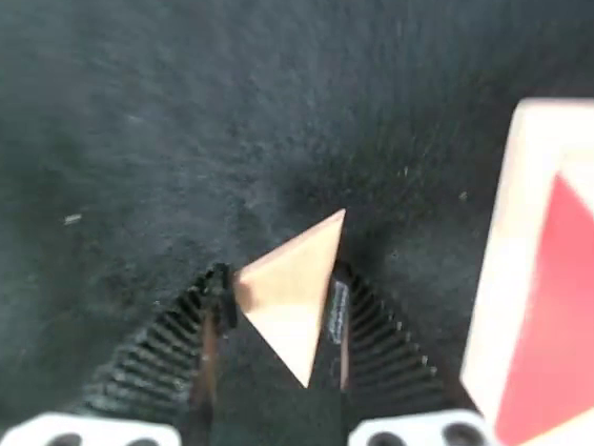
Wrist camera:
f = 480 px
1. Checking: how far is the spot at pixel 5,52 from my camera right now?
approximately 0.14 m
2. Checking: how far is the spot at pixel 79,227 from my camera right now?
approximately 0.16 m
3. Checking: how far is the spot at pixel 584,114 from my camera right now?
approximately 0.12 m
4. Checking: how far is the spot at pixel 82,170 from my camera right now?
approximately 0.15 m
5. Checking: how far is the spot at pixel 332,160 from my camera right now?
approximately 0.14 m
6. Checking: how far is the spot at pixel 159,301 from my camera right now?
approximately 0.17 m
